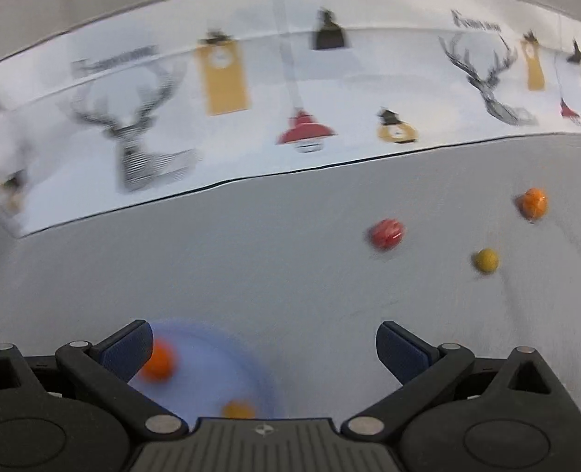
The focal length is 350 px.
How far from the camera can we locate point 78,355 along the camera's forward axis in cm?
8.0

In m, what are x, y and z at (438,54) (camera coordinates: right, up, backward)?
(0.255, 0.307, -0.488)

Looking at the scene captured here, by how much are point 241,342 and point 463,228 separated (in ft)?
0.930

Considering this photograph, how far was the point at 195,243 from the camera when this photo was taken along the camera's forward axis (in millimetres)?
379

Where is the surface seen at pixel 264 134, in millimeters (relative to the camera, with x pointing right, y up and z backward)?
(-36, 146, -478)

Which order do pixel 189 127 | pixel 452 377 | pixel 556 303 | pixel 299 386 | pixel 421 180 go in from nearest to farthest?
1. pixel 452 377
2. pixel 299 386
3. pixel 556 303
4. pixel 421 180
5. pixel 189 127

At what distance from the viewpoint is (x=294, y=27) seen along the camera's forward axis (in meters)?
0.440

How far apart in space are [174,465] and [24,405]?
3.7 cm

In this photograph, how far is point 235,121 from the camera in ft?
1.562

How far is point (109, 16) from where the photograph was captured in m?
0.373

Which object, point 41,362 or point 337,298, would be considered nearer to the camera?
point 41,362

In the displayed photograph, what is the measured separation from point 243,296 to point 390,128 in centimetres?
33.2

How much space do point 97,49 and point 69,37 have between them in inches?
2.12

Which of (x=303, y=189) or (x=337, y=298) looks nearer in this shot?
(x=337, y=298)

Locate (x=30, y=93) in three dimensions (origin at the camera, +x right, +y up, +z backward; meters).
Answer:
(-0.384, 0.217, -0.374)

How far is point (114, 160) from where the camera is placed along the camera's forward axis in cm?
45.3

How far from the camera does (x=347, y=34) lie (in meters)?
0.455

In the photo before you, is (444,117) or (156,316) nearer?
(156,316)

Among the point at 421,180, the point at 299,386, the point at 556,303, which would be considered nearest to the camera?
the point at 299,386

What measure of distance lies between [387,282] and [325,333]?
8.4cm

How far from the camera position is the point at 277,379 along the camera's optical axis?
0.282 m

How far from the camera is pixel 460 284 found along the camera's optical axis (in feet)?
1.086

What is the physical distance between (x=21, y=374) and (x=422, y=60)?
2.012ft
